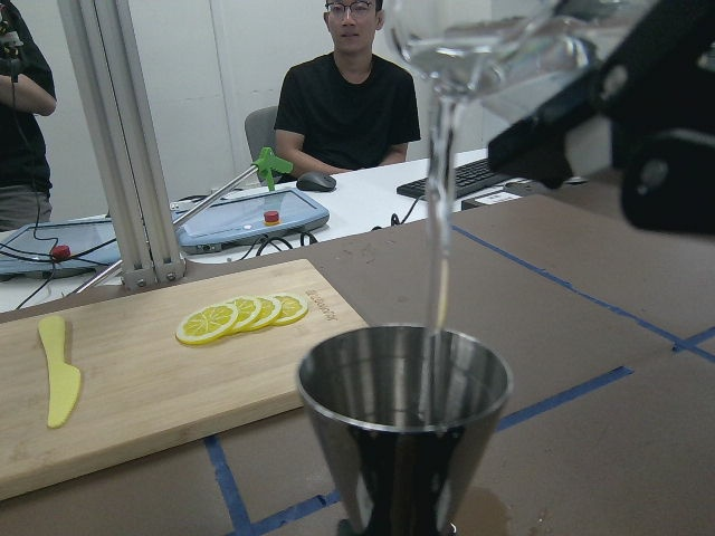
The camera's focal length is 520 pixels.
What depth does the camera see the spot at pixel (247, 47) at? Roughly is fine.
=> Around 238 cm
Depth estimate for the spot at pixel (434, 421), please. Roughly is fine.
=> Around 15 cm
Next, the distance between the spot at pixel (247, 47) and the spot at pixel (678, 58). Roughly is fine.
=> Around 257 cm
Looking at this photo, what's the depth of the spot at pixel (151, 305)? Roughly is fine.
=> Around 53 cm
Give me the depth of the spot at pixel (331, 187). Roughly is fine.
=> Around 130 cm
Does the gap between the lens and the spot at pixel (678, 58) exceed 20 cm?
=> Nope
